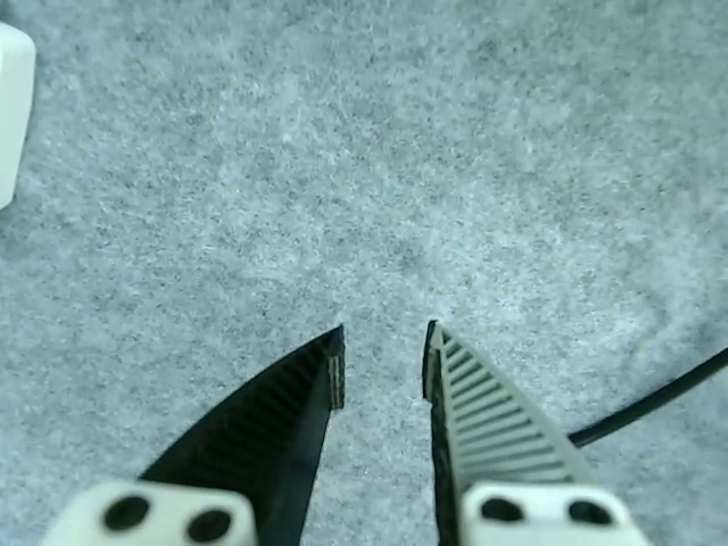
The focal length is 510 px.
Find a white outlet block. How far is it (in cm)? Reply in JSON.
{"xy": [6, 102], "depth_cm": 12.2}
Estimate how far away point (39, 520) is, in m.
0.20
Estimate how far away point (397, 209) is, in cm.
14.4
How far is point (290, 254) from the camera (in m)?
0.15
